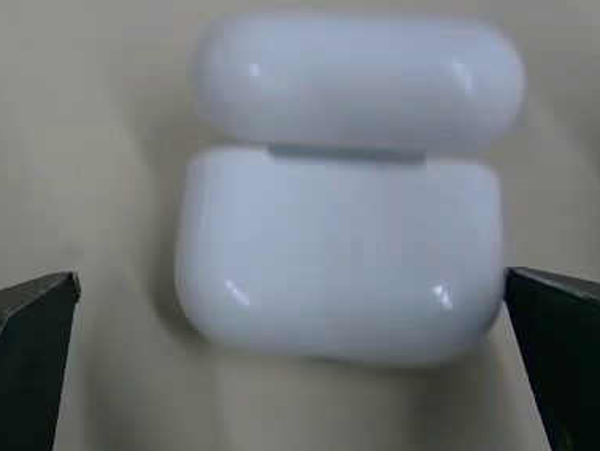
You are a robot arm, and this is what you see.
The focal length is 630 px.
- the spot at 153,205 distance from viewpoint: 4.7 in
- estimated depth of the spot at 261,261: 3.8 in
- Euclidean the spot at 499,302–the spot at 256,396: 1.7 in
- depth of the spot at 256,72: 3.9 in
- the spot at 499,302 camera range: 4.0 in
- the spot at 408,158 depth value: 4.2 in
